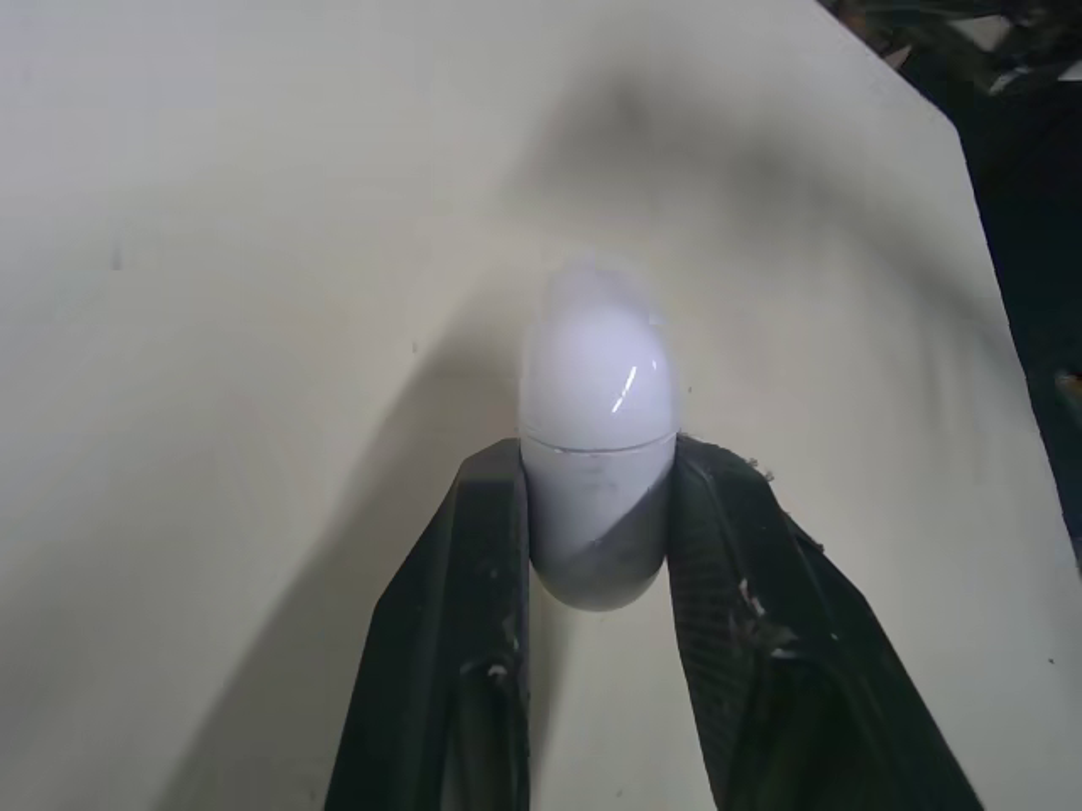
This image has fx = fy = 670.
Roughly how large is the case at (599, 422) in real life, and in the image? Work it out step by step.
Real span ≈ 4.5 cm
Opposite edges: (599, 271), (599, 610)
Span in pixels = 610 - 271 = 339 px
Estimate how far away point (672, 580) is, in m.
0.08
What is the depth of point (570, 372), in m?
0.08
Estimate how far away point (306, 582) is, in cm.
10.2
